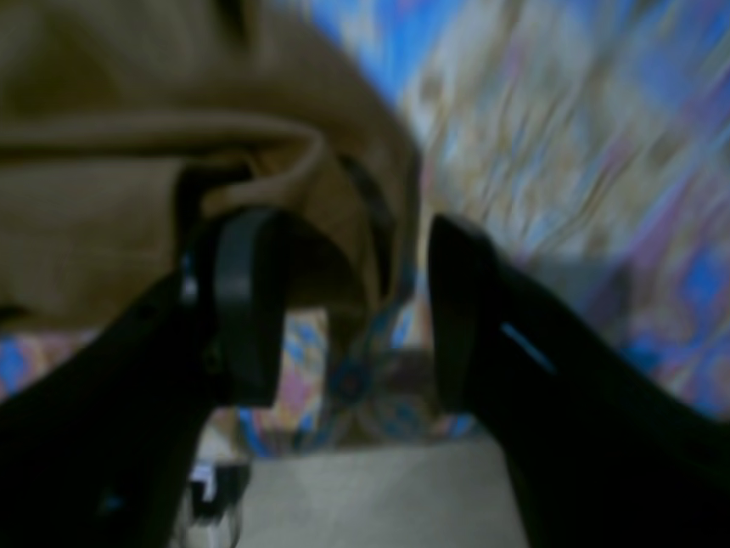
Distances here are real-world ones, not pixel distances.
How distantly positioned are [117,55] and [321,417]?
135 mm

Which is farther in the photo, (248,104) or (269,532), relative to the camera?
(269,532)

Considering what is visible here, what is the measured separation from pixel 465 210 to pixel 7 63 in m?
0.15

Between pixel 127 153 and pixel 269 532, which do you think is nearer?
pixel 127 153

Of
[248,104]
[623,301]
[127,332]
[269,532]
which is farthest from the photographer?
[269,532]

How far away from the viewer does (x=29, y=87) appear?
13.6 cm

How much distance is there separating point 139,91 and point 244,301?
9.2 cm

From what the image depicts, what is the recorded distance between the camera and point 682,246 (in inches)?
6.39

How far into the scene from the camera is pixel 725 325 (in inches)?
6.54

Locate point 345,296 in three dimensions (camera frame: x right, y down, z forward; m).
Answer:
(-0.007, 0.008, 0.162)

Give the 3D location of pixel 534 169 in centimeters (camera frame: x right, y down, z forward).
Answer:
(5.7, -3.5, 15.9)

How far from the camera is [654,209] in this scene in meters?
0.16

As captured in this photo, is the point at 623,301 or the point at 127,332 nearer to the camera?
the point at 127,332

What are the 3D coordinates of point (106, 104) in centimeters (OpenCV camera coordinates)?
(-7.8, -5.1, 13.7)

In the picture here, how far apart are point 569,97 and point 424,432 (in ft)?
0.41

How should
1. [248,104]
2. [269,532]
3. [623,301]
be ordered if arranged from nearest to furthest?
1. [248,104]
2. [623,301]
3. [269,532]

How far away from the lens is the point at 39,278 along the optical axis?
5.63 inches

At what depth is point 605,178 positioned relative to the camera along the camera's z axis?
0.522 feet

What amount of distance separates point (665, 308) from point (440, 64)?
0.11 meters

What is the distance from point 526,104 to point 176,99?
11.2 centimetres

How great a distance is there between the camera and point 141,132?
0.14 meters

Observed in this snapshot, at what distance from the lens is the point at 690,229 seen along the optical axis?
0.16m

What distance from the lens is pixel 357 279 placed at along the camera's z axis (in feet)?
0.52
